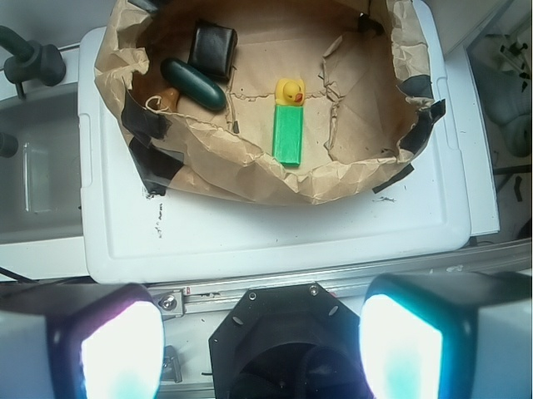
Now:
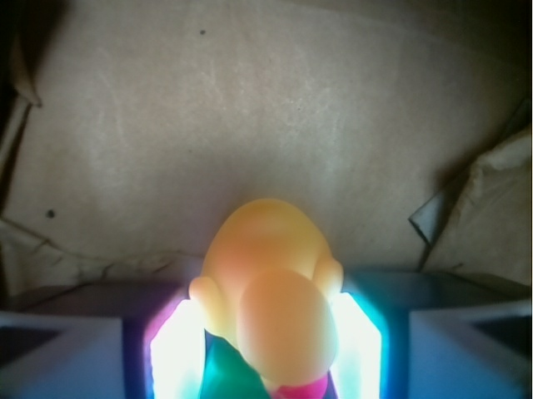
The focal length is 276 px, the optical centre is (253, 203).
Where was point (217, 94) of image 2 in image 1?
[271, 60]
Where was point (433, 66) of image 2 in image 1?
[314, 44]
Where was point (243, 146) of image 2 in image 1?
[278, 69]
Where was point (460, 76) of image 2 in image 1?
[321, 44]
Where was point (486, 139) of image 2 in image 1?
[331, 54]
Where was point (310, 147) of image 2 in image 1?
[292, 66]
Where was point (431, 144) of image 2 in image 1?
[318, 59]
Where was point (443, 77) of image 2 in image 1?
[317, 45]
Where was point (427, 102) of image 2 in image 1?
[314, 51]
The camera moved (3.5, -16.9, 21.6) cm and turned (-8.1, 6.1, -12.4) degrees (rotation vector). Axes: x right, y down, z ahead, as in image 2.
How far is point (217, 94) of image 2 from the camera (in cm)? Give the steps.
In image 1: (271, 60)
Lens distortion: small
Corrected for the turn = (271, 60) rotated by (8.1, -6.1, 12.4) degrees = (279, 13)
Shift in y = 13 - 94 = -81 px
Pixels from centre = 13 - 203 = -190 px
Depth = (focal length * move down - pixels from centre * move ahead) / shift = (276 * (-16.9) - (-190) * 21.6) / (-81) = (-4664.4 - (-4104)) / (-81) = -560.4 / (-81) = 6.9 cm
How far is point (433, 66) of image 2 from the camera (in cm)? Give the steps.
In image 1: (314, 44)
Lens distortion: too large to triangulate
Depth by eye ≈ 6.1 cm
